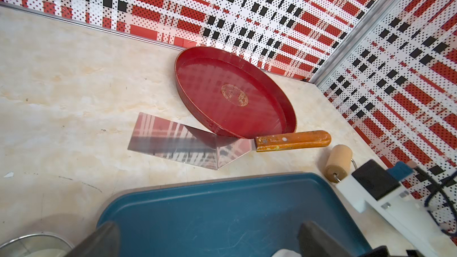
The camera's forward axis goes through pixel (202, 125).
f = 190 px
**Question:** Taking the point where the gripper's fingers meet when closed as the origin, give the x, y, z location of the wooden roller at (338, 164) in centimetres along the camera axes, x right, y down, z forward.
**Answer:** [25.5, 2.1, 27.4]

